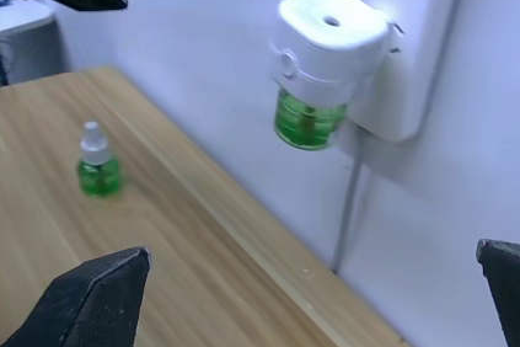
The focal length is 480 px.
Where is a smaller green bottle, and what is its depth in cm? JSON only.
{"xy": [98, 166], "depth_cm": 48.4}
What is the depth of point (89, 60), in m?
0.852
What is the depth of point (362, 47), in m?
0.253
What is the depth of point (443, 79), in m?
0.296
